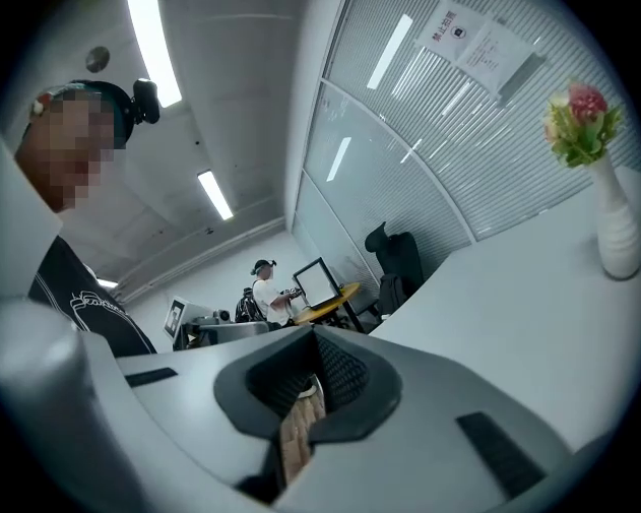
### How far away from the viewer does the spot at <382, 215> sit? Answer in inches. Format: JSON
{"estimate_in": 47.8}

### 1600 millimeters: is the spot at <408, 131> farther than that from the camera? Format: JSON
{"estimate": false}

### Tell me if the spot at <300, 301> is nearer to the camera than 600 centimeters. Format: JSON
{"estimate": true}

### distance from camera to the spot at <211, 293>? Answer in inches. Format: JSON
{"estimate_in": 134.5}

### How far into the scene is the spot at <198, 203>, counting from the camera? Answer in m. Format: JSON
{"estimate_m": 2.877}

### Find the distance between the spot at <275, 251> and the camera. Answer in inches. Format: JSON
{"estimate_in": 158.7}

